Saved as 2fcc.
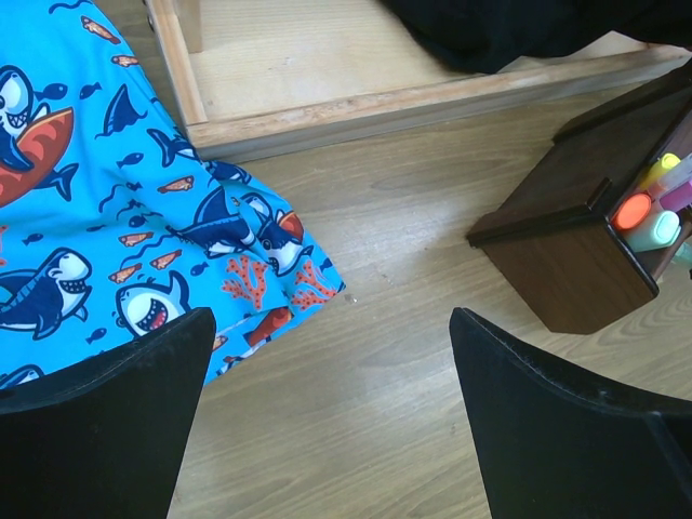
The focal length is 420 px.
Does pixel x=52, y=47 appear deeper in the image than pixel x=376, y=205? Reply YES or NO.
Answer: NO
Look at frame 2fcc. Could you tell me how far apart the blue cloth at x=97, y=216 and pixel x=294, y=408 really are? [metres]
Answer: 0.203
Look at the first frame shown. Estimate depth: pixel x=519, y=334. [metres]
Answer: 0.414
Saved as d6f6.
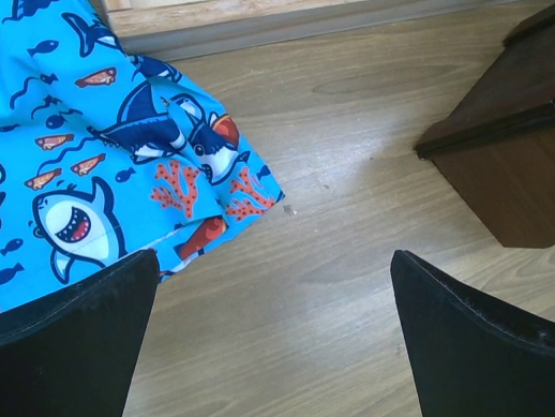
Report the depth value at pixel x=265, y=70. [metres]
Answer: 0.341
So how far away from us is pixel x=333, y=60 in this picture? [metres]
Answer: 0.360
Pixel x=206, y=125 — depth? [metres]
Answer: 0.309
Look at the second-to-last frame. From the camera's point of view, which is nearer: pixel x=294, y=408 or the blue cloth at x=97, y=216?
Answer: blue cloth at x=97, y=216
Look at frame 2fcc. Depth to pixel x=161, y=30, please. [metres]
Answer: 0.292
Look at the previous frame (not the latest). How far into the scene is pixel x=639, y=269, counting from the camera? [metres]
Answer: 0.292
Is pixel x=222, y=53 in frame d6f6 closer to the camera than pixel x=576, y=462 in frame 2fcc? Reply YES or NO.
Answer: NO
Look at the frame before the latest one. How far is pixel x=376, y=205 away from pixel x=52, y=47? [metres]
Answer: 0.258
